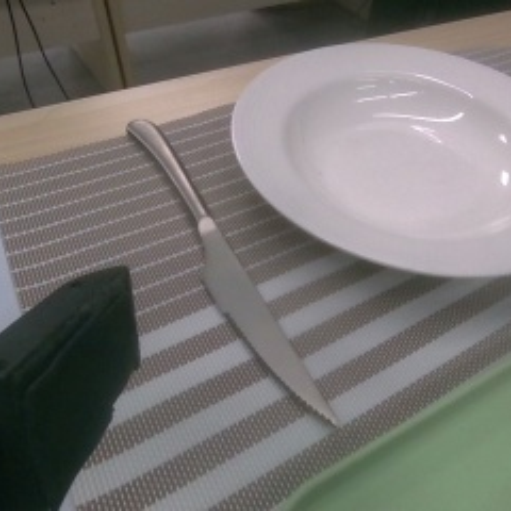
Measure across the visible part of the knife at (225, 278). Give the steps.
Physical size ≈ 2.0 cm
Endpoints: (207, 290), (241, 269)
Size in pixels = sqrt((241 - 207)^2 + (290 - 269)^2) = 40 px
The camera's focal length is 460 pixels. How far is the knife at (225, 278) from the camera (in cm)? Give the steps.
Distance = focal length * physical size / size in pixels = 460 * 2.0 / 40 = 23.0 cm
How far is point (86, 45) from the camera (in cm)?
134.6
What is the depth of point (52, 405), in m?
0.065
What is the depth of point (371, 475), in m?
0.171
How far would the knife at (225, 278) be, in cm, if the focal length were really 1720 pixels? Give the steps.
Distance = focal length * physical size / size in pixels = 1720 * 2.0 / 40 = 86.0 cm
